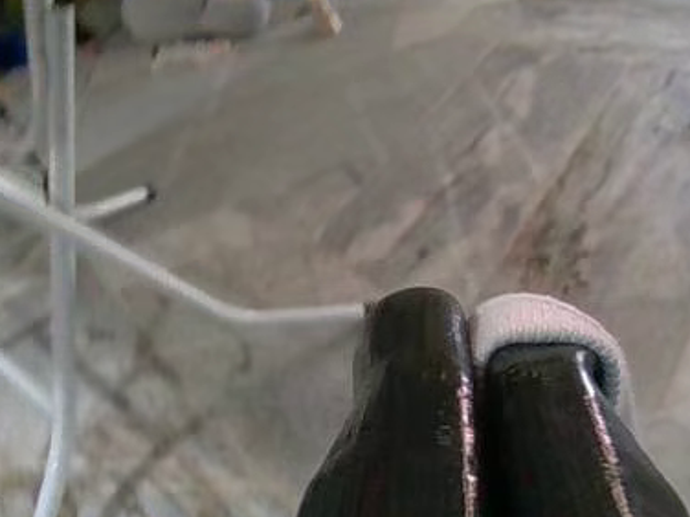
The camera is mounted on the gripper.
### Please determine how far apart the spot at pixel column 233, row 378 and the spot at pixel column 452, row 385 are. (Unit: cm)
Somewhere around 105.2 centimeters.

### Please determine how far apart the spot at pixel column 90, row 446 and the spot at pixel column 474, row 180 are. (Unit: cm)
Somewhere around 75.8 centimeters.

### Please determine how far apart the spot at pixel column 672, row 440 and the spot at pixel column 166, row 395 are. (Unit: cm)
Somewhere around 69.6 centimeters.

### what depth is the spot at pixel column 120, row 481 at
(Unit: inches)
Approximately 39.6 inches.

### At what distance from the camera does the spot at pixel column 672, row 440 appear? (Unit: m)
That's 0.900 meters.

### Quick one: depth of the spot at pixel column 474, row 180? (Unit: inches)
About 52.6 inches.

